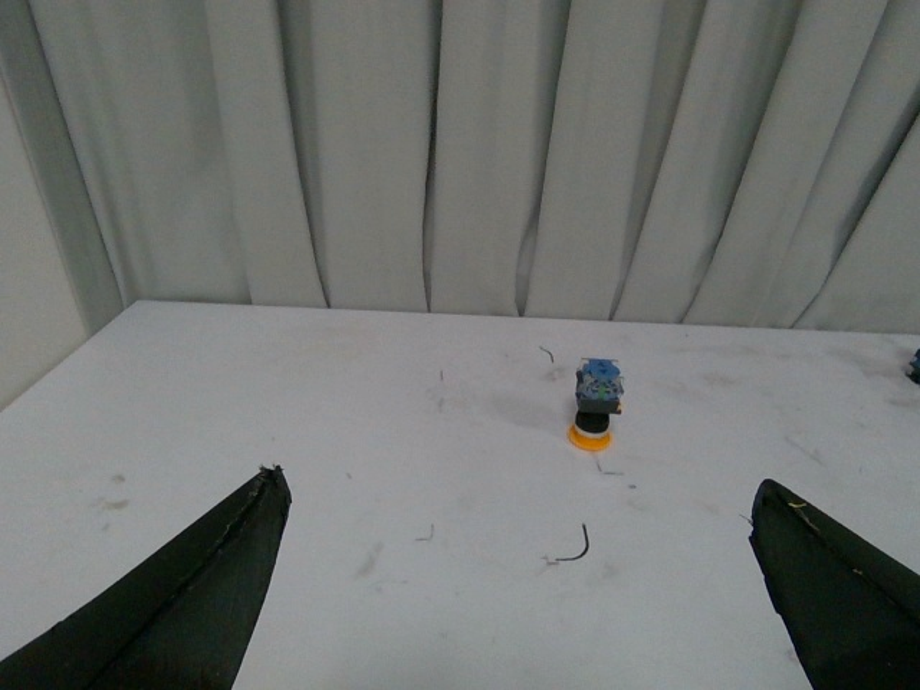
how far forward must the claw go to be level with the yellow button seen at <597, 410> 32cm
Sideways move to line up with the yellow button seen at <597, 410>, please. right 11cm
